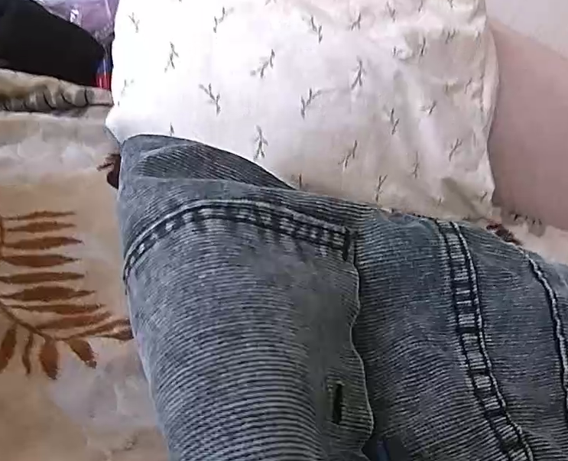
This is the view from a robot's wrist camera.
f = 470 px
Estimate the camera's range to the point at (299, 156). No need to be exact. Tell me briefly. 38 cm from the camera.
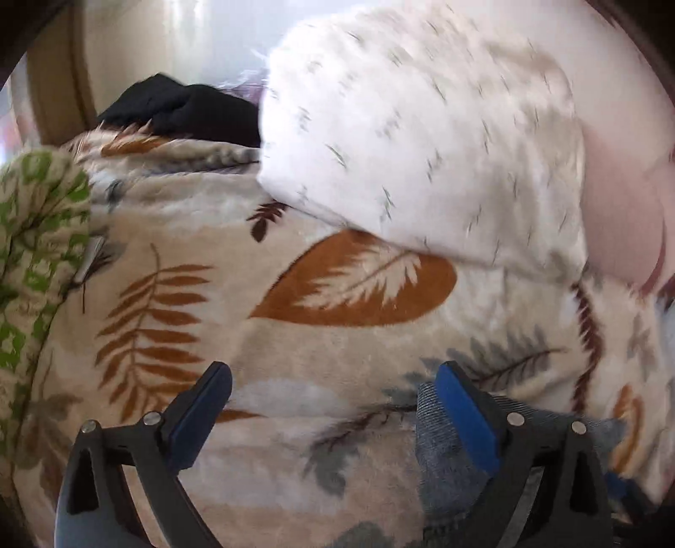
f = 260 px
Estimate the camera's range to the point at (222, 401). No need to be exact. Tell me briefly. 10 cm from the camera.
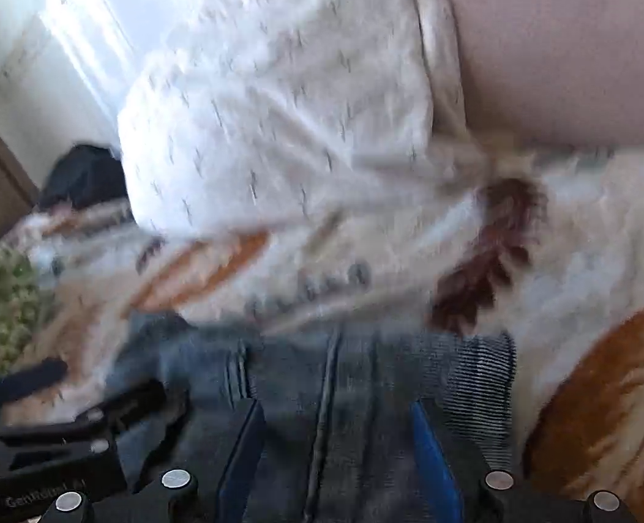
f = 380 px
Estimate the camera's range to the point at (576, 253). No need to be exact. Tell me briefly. 19 cm from the camera.
